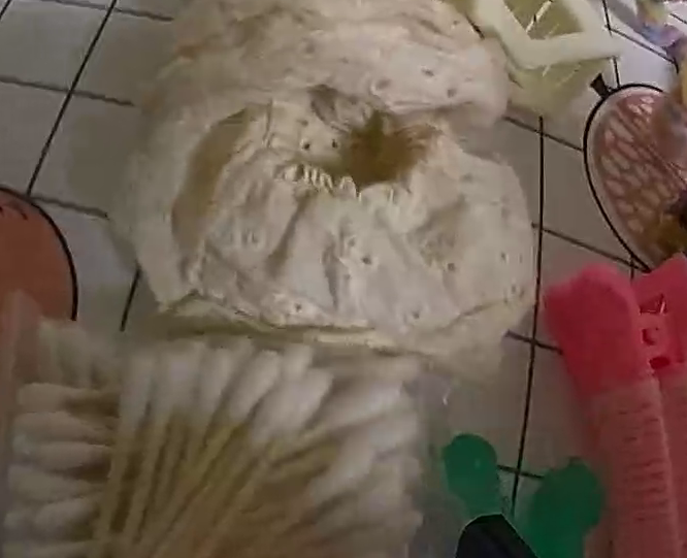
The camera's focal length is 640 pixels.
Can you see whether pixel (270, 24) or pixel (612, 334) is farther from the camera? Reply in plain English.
Given pixel (270, 24) and pixel (612, 334), the farther one from the lens is pixel (612, 334).

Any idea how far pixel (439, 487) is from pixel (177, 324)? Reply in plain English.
The segment joining pixel (439, 487) and pixel (177, 324) has a length of 0.057 m.

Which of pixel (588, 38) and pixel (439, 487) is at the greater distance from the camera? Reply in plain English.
Given pixel (588, 38) and pixel (439, 487), the farther one from the lens is pixel (588, 38).

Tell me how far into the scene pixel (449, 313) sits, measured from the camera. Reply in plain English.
The range from the camera to pixel (449, 313) is 0.106 m.

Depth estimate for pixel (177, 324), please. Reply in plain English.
By my estimate, pixel (177, 324) is 0.112 m from the camera.

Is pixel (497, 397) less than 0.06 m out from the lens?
No

